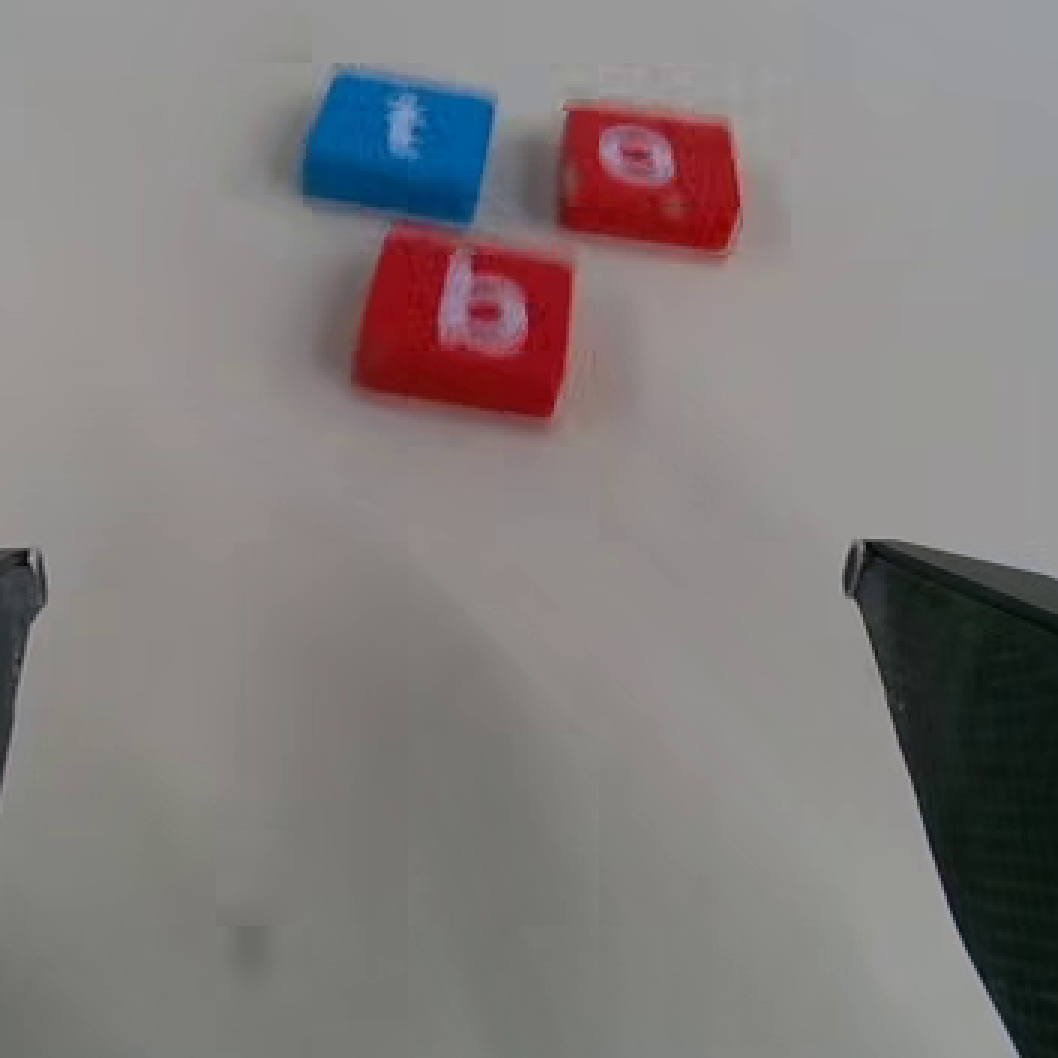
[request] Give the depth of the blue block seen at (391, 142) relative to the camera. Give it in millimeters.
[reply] Looks like 206 millimeters.
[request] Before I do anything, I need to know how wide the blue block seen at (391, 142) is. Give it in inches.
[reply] Roughly 1.2 inches.
